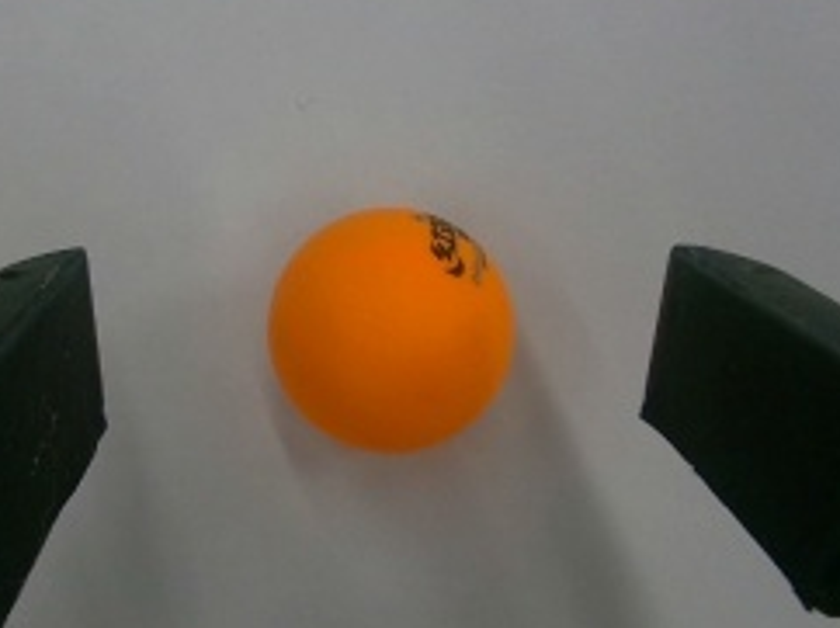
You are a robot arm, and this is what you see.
Query: Measure the width of the ball from the image.
Result: It's about 3.8cm across.
Query: What's the range from the camera to the ball?
Result: I'd say 10.9cm.
